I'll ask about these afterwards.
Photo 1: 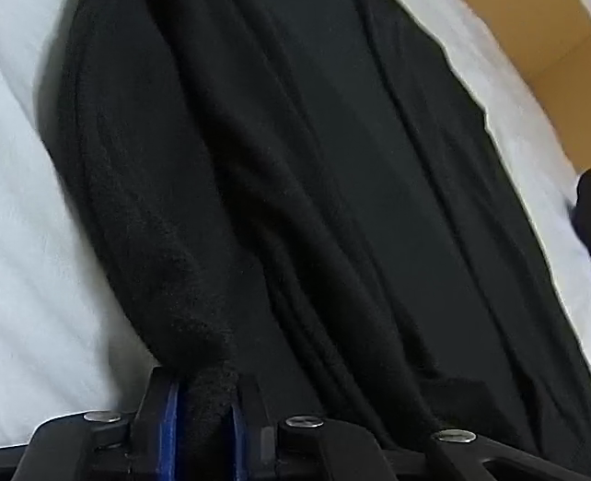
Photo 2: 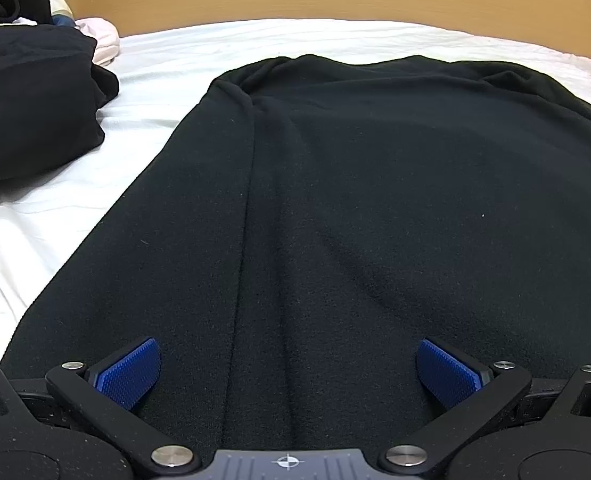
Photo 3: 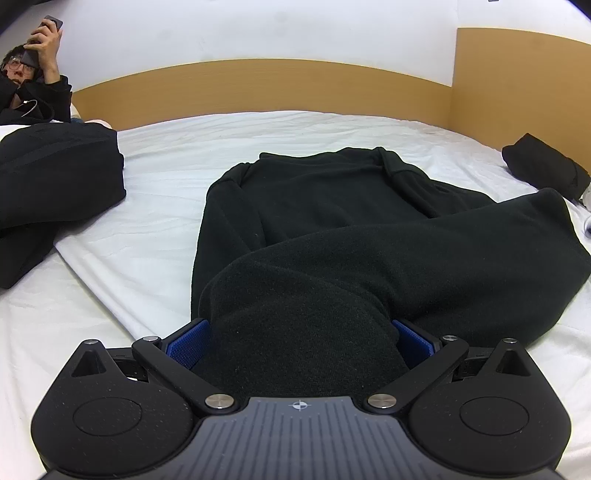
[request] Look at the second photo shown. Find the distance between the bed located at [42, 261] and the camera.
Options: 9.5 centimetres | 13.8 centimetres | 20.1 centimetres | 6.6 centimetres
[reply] 20.1 centimetres
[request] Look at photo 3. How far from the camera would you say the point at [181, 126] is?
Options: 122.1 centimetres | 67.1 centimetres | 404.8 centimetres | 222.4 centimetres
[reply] 67.1 centimetres
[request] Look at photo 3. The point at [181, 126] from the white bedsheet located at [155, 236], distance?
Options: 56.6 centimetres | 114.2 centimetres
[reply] 56.6 centimetres
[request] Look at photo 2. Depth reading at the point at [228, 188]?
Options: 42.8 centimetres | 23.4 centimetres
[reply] 23.4 centimetres
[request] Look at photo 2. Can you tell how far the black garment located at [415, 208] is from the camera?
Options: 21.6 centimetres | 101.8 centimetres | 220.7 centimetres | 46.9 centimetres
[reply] 21.6 centimetres
